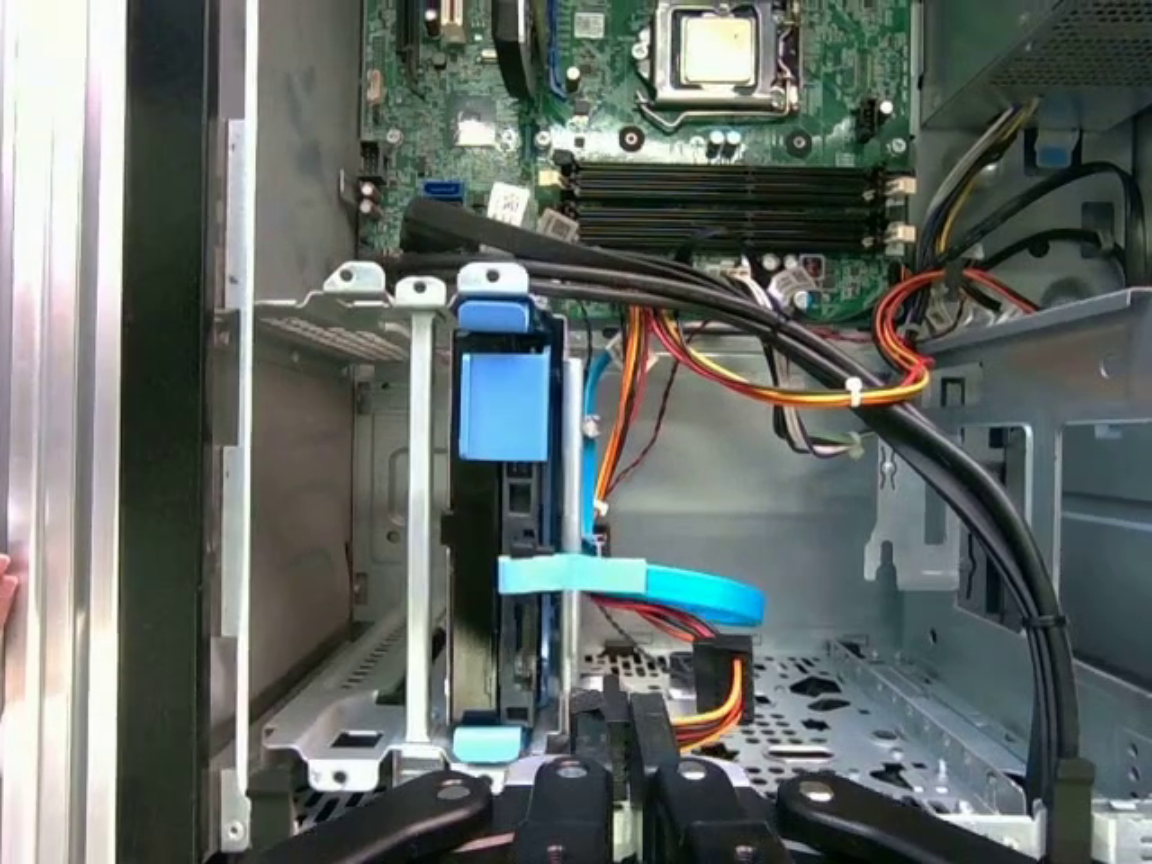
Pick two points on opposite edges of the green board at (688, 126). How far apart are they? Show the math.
True span ≈ 24.5 cm
Opposite edges: (362, 126), (908, 126)
Span in pixels = 908 - 362 = 546 px
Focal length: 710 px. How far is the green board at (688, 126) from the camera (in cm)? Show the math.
Distance = focal length × true span / span in pixels = 710 × 24.5 / 546 = 31.9 cm
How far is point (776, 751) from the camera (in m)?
0.227
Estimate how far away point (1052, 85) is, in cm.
28.7
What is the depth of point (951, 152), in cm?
32.6
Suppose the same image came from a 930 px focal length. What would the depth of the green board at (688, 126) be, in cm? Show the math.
Distance = focal length × true span / span in pixels = 930 × 24.5 / 546 = 41.7 cm
